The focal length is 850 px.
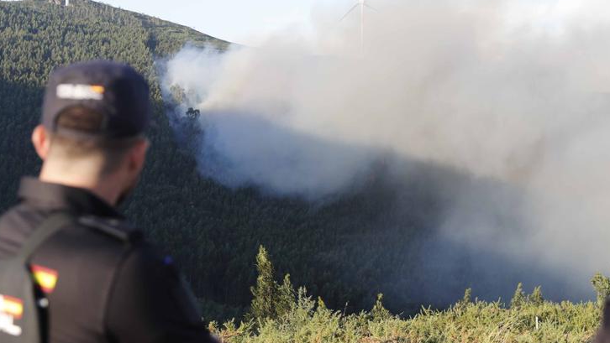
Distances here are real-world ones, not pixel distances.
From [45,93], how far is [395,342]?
24.1 ft

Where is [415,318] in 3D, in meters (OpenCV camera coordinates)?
(1.82, 2.43, 13.98)

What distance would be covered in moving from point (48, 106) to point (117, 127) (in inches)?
10.0

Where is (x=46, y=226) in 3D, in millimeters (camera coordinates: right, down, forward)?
(-730, 155, 2474)

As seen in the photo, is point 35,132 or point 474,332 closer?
point 35,132

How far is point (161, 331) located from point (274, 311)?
39523 mm

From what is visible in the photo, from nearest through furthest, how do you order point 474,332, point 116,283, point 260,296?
point 116,283 < point 474,332 < point 260,296

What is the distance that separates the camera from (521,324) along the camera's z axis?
12107 millimetres

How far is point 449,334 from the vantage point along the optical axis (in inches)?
413

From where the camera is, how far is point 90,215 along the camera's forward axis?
248cm

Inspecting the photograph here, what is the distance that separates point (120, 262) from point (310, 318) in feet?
35.8

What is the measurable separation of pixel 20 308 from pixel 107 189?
1.38 ft

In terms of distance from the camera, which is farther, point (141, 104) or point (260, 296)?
point (260, 296)

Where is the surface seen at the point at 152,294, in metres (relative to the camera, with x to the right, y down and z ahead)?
(-0.41, 0.33, 2.33)

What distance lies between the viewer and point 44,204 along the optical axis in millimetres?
2534

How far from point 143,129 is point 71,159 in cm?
23

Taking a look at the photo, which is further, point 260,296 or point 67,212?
point 260,296

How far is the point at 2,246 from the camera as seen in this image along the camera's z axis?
2546 mm

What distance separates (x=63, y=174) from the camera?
8.43 feet

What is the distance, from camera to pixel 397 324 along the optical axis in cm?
1211

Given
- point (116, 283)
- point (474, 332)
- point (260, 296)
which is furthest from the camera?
point (260, 296)

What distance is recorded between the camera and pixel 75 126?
2.54m

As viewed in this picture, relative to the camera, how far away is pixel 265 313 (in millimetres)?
41068
